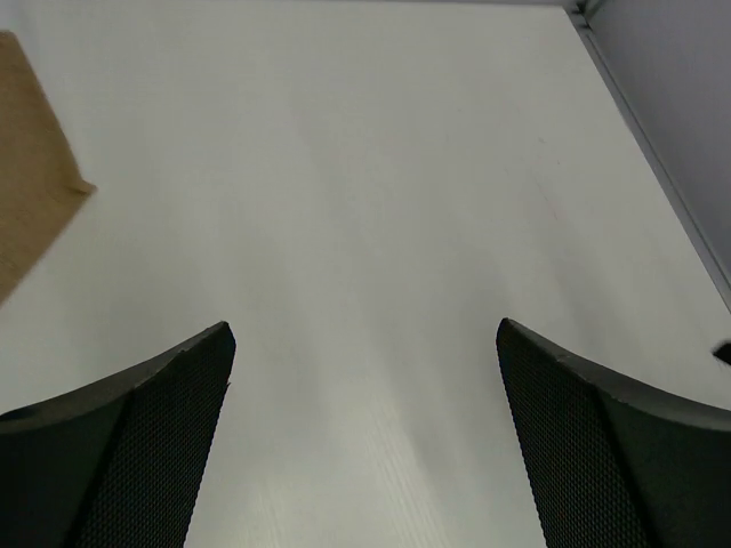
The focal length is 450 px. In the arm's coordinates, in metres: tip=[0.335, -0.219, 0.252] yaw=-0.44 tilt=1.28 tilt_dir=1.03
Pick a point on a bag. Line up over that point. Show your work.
Bag: at (29, 194)
Going straight down, the gripper lands at: (274, 406)
Gap right in the picture ≈ -0.188 m
Gap up in the picture ≈ 0.131 m
Picture right, in the arm's axes = (cos(yaw), sin(yaw)) = (cos(-0.44), sin(-0.44)) = (0.905, -0.426)
Picture up, in the arm's axes = (-sin(yaw), cos(yaw)) = (0.426, 0.905)
Move = gap right × picture right + gap up × picture up = -0.188 × (0.905, -0.426) + 0.131 × (0.426, 0.905) = (-0.114, 0.199) m
Target = tip + move = (0.335, -0.219) + (-0.114, 0.199) = (0.221, -0.020) m
Length of the move = √((-0.114)² + 0.199²) = 0.229 m
Lined up to begin with (within 0.02 m)? 0.229 ≥ 0.02, so no
